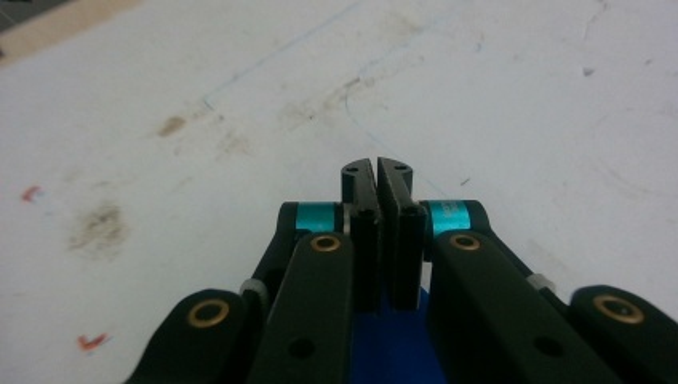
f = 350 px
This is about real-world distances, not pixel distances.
d(the point at x=187, y=164, the point at x=159, y=276) - 2.3 inches
farther from viewpoint the point at x=646, y=20 vs the point at x=71, y=284 - the point at x=646, y=20
nearer the camera, the point at x=510, y=319 or the point at x=642, y=204 - the point at x=510, y=319
line length the point at x=239, y=252 to the point at x=642, y=204 - 6.7 inches
distance camera to the point at x=159, y=276 - 5.9 inches
viewer distance to the point at x=187, y=164 - 7.1 inches
measured depth of the point at x=239, y=252 - 6.0 inches
